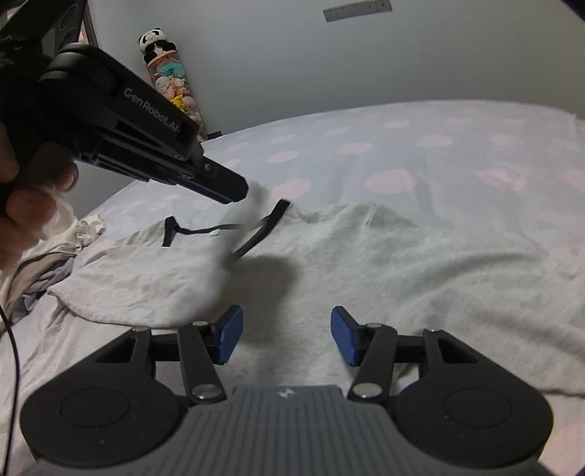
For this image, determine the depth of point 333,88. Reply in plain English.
The camera sees point 333,88 at a depth of 146.7 centimetres.
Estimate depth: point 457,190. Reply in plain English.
Point 457,190 has a depth from the camera of 27.1 centimetres.
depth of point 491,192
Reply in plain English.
Point 491,192 lies at roughly 24.9 centimetres from the camera.
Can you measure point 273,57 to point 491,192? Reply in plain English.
The real-world distance between point 273,57 and point 491,192 is approximately 172.5 centimetres.
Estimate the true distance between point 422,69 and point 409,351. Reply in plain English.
Measured in 3D, the distance from point 422,69 to point 409,351 is 167.0 centimetres.
